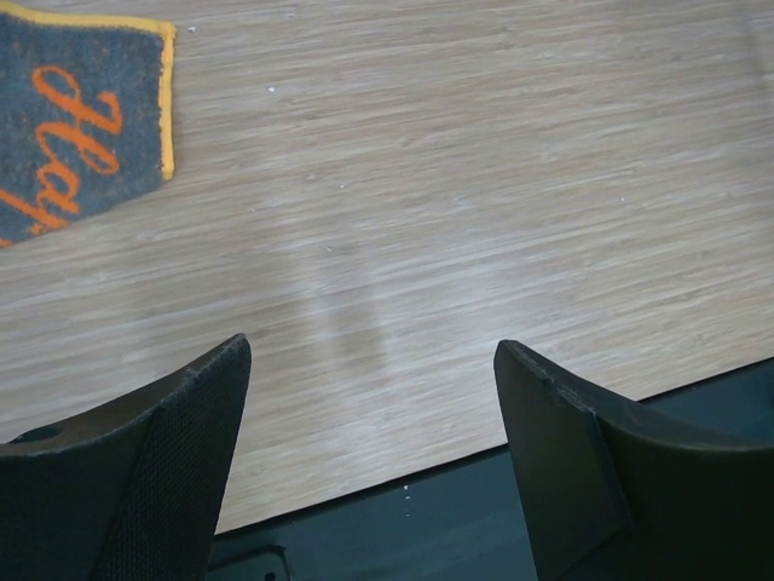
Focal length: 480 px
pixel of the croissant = not in the image
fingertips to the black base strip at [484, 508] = 8.7 inches
